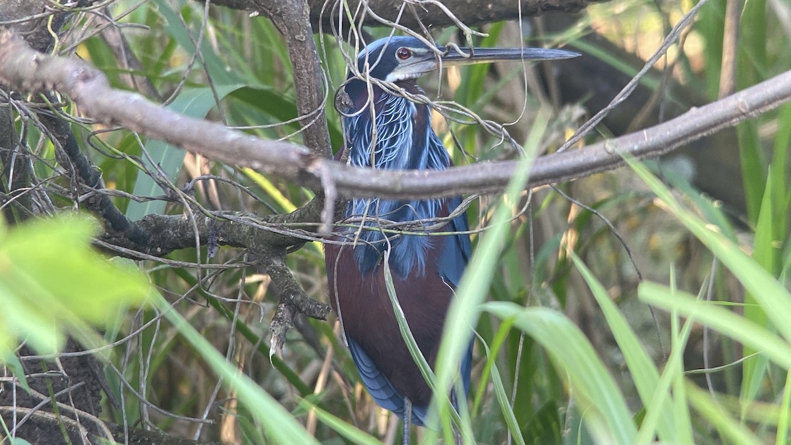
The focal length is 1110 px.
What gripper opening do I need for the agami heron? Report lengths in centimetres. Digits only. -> 11.7
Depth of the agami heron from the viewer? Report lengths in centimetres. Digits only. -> 105.1
